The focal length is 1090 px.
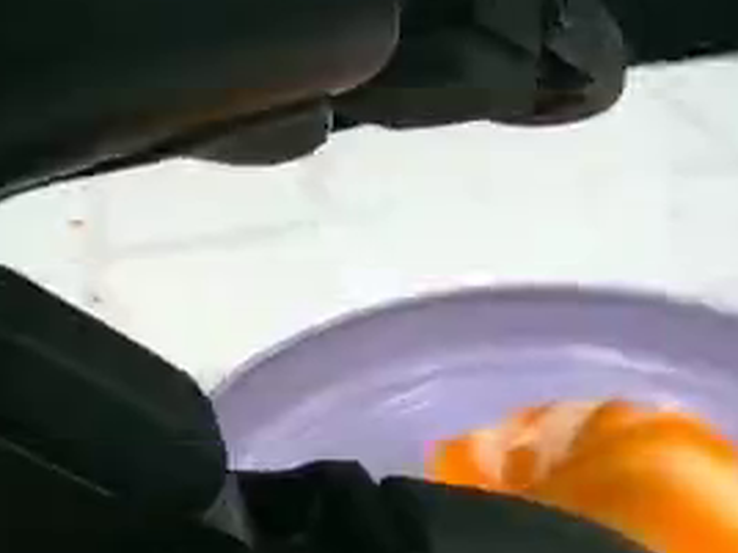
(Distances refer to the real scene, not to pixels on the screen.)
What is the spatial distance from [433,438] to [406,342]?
3.4 centimetres

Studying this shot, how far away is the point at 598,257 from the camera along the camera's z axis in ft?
1.31

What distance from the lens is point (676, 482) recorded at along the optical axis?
7.80 inches

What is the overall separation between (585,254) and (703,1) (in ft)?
1.73

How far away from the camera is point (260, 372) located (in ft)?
0.99

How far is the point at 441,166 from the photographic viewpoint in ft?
1.56

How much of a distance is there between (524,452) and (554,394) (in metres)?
0.06

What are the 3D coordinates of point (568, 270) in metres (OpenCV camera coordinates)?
(0.072, -0.002, 0.393)

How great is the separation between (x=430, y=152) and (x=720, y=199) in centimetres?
12.9

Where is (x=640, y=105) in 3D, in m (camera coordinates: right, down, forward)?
(0.130, -0.081, 0.520)

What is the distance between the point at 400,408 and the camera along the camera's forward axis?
310 mm

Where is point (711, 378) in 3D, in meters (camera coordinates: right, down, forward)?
(0.098, 0.029, 0.304)

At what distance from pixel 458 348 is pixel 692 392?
6.9cm

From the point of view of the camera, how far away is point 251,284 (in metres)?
0.40

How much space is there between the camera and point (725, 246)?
15.79 inches

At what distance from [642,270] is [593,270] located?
1.8 cm

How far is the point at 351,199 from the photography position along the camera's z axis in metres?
0.46

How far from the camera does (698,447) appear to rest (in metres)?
0.21
